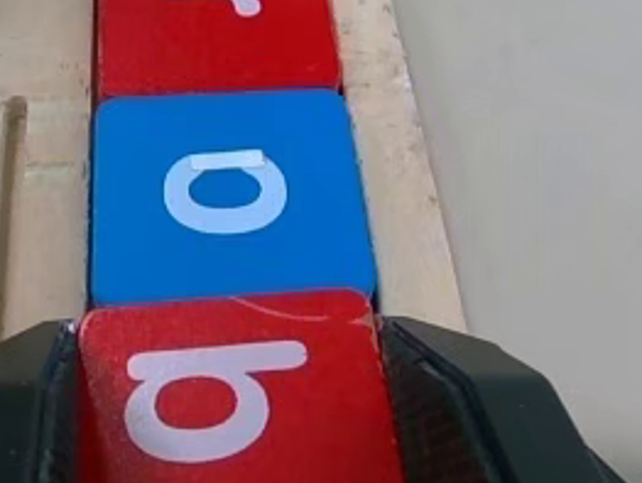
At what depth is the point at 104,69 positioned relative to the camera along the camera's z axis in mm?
118

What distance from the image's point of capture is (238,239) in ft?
0.345

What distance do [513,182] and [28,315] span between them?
63 millimetres

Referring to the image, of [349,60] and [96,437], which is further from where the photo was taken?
[349,60]

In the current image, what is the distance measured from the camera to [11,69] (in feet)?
0.406

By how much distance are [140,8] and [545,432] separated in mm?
77

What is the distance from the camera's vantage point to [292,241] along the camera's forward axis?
106 mm

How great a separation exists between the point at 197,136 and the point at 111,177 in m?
0.011

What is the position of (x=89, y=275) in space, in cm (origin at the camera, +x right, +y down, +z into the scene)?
(-2.5, 0.4, 10.1)

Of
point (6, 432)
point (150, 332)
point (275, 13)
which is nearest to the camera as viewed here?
point (6, 432)

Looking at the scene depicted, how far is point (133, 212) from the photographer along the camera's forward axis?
4.18 inches

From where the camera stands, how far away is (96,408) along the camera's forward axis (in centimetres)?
8.9

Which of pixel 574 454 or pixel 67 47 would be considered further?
pixel 67 47

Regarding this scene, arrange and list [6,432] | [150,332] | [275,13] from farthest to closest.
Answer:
[275,13], [150,332], [6,432]

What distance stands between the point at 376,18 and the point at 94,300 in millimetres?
62

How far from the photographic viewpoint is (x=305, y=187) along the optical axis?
111mm

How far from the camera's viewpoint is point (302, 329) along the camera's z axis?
0.097 metres

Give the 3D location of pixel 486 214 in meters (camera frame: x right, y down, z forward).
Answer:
(0.020, -0.003, 0.125)

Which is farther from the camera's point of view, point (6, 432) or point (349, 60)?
point (349, 60)

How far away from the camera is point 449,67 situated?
139 mm

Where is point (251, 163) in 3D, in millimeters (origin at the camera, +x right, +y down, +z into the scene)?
(-8, -9, 112)

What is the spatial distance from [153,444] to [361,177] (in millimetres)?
47

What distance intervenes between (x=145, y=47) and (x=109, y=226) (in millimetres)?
28
